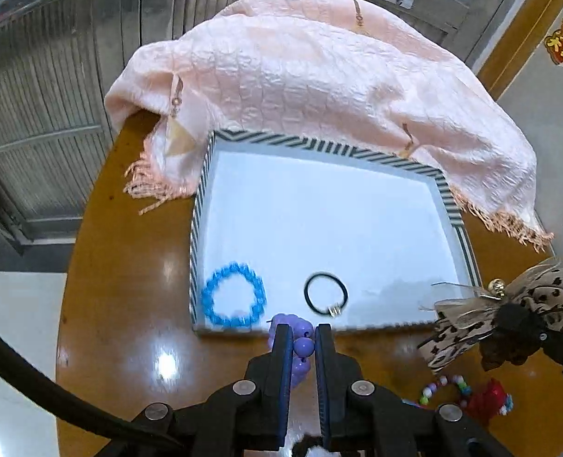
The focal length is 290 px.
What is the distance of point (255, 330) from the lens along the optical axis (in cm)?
21.3

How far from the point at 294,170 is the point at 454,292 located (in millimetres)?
258

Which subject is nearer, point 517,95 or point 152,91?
point 152,91

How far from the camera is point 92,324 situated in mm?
217

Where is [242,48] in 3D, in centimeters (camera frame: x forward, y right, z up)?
(29.1, -5.1, 21.8)

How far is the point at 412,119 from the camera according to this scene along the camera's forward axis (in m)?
0.380

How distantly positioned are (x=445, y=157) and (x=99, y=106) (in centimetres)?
80.8

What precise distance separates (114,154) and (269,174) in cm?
21.5

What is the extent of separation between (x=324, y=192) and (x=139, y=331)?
0.257m

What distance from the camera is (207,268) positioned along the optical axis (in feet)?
0.870

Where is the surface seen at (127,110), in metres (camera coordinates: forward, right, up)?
(0.365, -0.237, 0.185)

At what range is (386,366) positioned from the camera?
24.7cm

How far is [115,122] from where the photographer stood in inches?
15.12

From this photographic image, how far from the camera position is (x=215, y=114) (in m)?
0.345

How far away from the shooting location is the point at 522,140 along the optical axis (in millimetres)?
360

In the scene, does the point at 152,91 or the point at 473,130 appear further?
the point at 473,130

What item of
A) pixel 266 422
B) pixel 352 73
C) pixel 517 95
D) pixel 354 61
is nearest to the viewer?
pixel 266 422

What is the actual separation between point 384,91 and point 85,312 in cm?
46.0

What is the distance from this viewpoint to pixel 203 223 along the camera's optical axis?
0.915ft

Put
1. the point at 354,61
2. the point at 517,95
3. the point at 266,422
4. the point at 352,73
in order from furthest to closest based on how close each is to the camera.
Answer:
the point at 517,95 > the point at 354,61 > the point at 352,73 > the point at 266,422

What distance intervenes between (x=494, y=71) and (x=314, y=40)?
0.537 meters

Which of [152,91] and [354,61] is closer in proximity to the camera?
[152,91]

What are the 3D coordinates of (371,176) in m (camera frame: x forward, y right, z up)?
(0.378, 0.123, 0.075)
